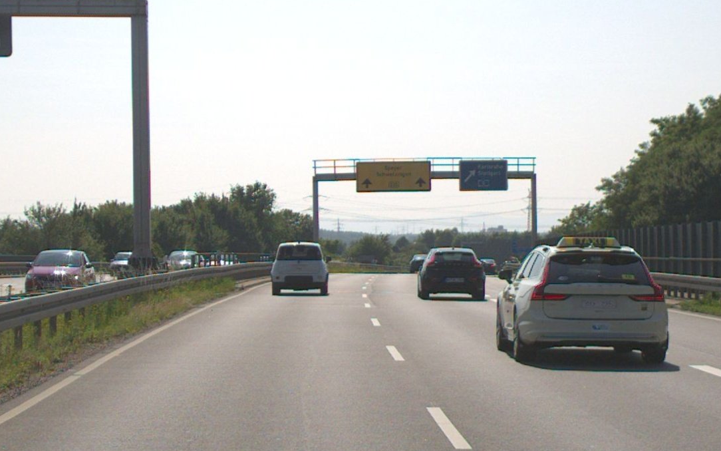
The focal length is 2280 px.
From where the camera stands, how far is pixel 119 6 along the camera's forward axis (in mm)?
50836

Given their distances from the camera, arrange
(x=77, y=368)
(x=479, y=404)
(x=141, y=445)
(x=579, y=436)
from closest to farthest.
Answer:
(x=141, y=445), (x=579, y=436), (x=479, y=404), (x=77, y=368)

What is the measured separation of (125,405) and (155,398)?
40.6 inches

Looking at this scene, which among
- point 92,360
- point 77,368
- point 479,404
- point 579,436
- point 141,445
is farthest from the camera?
point 92,360

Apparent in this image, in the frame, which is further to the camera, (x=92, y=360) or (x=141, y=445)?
(x=92, y=360)

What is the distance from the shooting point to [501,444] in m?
17.4

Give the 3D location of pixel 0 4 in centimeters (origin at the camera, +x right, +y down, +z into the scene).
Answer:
(-801, -491, 5082)

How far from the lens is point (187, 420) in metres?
19.2

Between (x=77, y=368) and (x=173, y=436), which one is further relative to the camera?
(x=77, y=368)

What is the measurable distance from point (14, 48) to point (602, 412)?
33001 mm

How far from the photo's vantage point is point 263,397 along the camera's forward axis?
21983 millimetres

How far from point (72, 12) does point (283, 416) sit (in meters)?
32.3

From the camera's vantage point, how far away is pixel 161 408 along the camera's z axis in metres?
20.7

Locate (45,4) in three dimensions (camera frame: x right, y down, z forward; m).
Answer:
(-7.02, -4.88, 50.82)

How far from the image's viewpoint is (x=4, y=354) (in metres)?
24.4

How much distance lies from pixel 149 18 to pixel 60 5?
6.64ft

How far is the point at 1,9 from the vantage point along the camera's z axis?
50848 mm

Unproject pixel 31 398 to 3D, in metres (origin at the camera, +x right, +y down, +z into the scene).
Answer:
(-3.14, 1.64, 21.65)

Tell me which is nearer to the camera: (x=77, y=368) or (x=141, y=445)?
(x=141, y=445)

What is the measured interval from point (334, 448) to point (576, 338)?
10188mm

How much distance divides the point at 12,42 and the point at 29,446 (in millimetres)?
35786

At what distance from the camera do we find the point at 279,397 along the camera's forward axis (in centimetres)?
2199

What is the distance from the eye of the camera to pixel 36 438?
17.3 m
